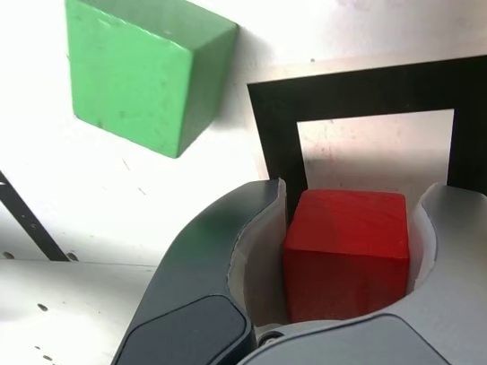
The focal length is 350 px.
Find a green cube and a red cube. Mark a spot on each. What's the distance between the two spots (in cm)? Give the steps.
Green cube: at (150, 60), depth ~ 10.4 cm
Red cube: at (345, 246), depth ~ 11.1 cm
Offset across the image ~ 8.2 cm
Depth offset = 11.1 - 10.4 = 0.7 cm
Distance = sqrt(offset across the image**2 + depth offset**2) = sqrt(8.2**2 + 0.7**2) = 8.2 cm
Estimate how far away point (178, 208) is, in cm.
19.6
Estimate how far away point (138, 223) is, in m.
0.211
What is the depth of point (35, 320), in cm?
33.3
